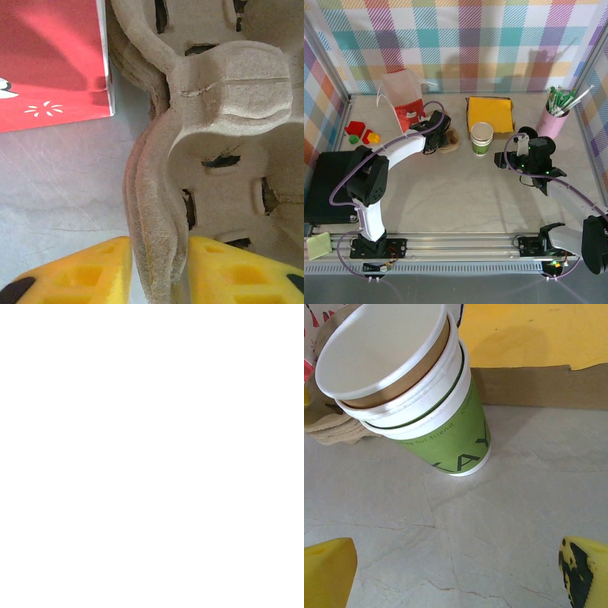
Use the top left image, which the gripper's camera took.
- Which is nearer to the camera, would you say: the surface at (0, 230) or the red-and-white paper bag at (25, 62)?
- the red-and-white paper bag at (25, 62)
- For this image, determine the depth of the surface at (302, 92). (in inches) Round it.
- 4 inches
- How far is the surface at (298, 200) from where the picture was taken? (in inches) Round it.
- 5 inches
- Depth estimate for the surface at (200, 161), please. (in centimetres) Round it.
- 14 centimetres
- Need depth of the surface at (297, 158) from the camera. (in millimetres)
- 122 millimetres
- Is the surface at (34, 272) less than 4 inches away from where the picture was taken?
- yes
